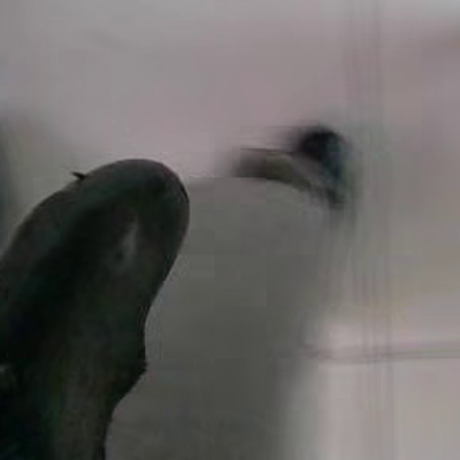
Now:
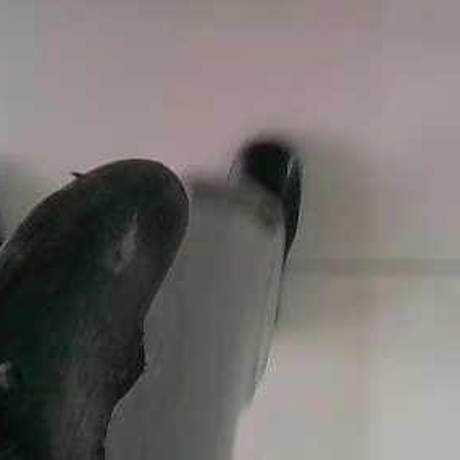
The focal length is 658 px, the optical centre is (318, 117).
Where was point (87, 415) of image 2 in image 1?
on the gripper
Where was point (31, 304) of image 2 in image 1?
on the gripper
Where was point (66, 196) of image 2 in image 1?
on the gripper
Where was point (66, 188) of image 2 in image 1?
on the gripper
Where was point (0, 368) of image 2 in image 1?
on the gripper
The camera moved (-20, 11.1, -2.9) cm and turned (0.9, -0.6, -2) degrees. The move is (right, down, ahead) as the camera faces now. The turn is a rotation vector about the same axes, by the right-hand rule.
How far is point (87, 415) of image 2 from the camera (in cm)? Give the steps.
Same point in image 1: it moves with the camera, so can't triangulate
Depth by eye ≈ 7.0 cm
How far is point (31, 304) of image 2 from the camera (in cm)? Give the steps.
Same point in image 1: it moves with the camera, so can't triangulate
Depth by eye ≈ 6.5 cm
